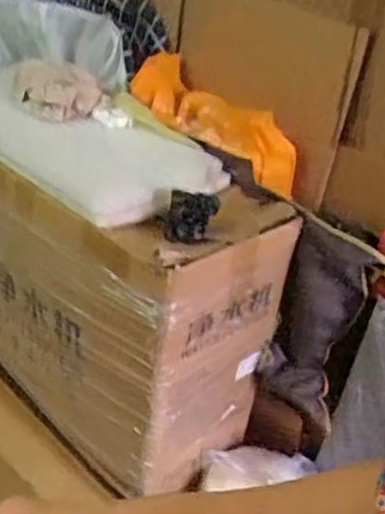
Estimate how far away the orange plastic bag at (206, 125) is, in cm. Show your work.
Edges: (137, 71), (295, 172)
Real size ~ 30.7 cm
Apparent size = sqrt((295 - 137)**2 + (172 - 71)**2) = 188 px
Focal length ~ 660 px
Depth = focal length * real size / apparent size = 660 * 30.7 / 188 = 107.8 cm
